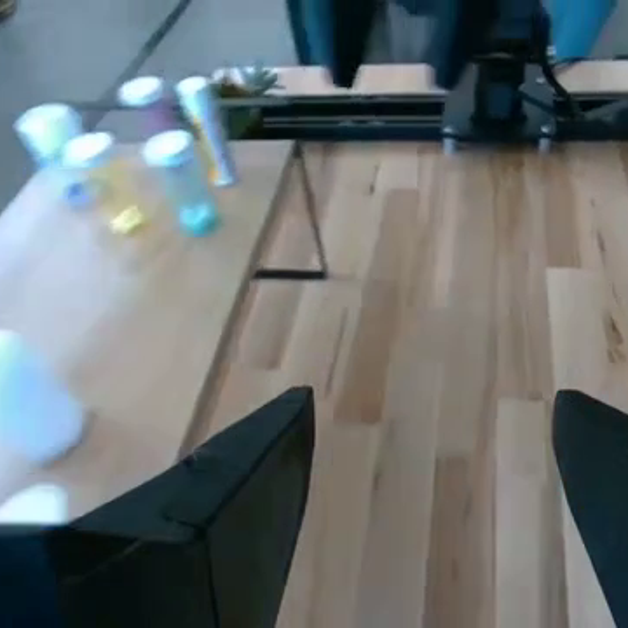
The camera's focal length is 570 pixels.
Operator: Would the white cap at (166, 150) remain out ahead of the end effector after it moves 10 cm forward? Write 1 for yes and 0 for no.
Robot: 1
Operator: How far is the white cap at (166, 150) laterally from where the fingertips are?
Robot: My estimate is 0.142 m to the left.
